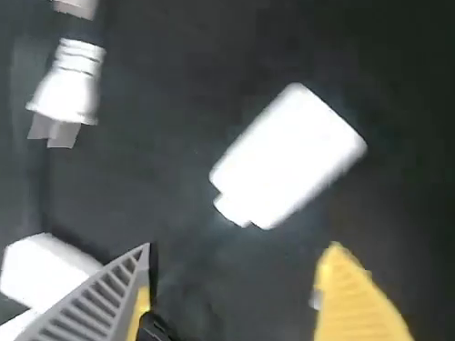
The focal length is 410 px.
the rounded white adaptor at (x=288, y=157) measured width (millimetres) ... 39
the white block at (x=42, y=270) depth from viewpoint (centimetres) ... 20.7
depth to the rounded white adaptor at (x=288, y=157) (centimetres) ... 15.9
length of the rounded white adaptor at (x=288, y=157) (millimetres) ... 62
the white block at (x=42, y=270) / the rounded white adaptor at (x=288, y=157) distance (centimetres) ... 13.1
